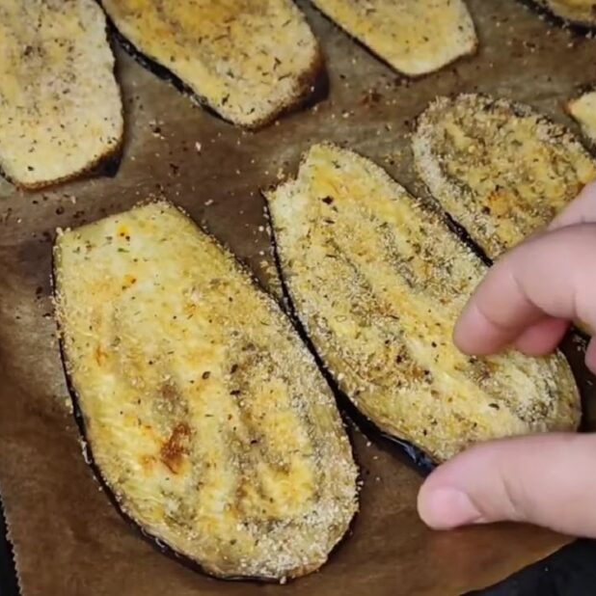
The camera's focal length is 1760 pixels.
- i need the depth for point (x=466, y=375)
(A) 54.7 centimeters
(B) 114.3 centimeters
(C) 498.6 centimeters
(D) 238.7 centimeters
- A
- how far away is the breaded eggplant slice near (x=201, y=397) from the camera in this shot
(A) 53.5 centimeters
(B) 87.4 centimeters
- A
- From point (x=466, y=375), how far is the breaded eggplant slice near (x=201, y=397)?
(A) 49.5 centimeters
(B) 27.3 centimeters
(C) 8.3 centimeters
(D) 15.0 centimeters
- C
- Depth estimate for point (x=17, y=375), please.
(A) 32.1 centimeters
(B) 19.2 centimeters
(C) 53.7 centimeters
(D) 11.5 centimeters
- C
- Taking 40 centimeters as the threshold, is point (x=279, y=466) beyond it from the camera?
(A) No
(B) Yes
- B
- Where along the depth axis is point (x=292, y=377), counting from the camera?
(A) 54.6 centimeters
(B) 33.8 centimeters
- A
